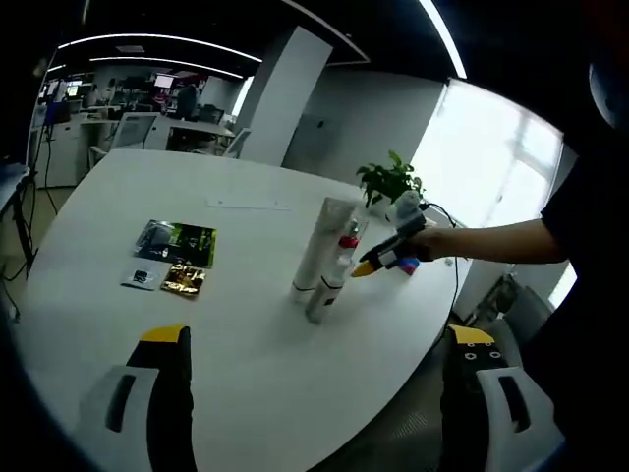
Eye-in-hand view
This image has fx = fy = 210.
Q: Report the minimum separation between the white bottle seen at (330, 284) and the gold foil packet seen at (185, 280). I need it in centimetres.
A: 17
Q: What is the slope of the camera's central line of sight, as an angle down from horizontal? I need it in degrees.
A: 25
